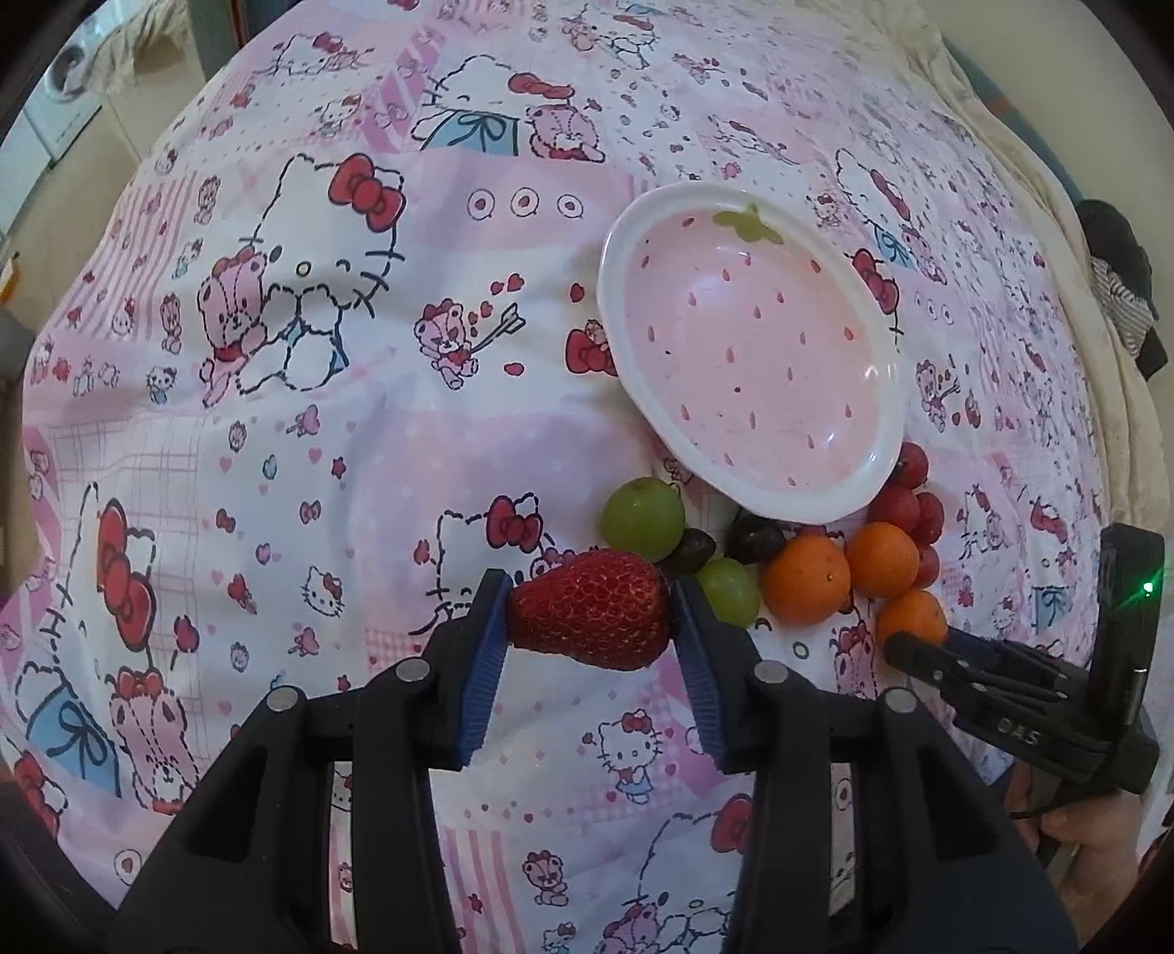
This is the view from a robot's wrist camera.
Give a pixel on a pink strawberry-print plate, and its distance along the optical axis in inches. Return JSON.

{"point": [609, 293], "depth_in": 7.4}

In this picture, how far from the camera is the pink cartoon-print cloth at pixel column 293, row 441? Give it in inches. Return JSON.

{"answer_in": 5.4}

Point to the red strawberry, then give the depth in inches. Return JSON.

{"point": [589, 623], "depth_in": 4.2}

